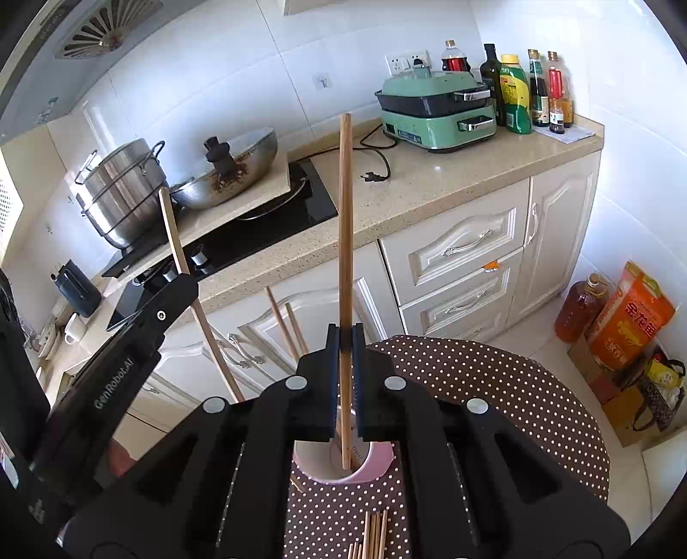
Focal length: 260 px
Q: Depth estimate for the surface at x=512, y=293, please. (Unit: cm) Digits only.
A: 74.9
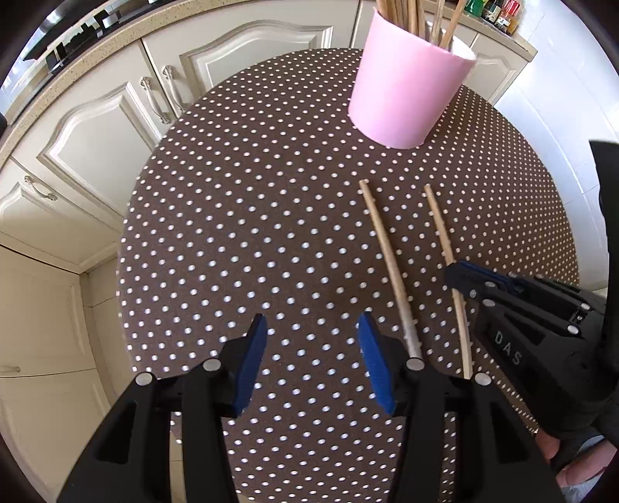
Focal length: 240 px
Q: Depth estimate for the surface at x=206, y=243, please. (Unit: cm) Digits only.
A: 15.7
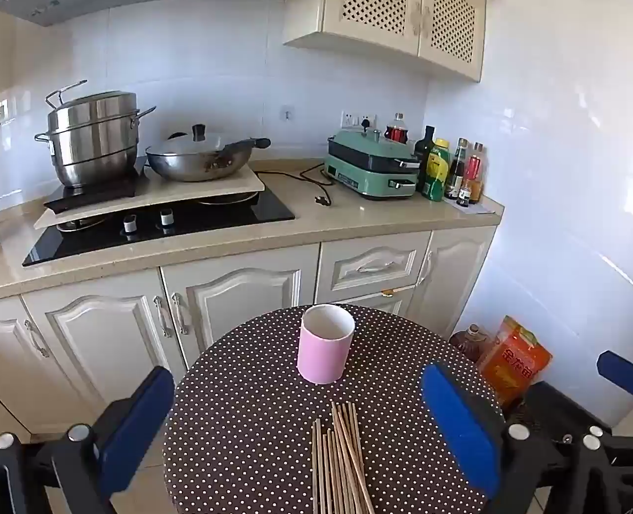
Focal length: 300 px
Q: Depth estimate for the surface at x=512, y=213, please. (Unit: cm) Digits only.
A: 101.8
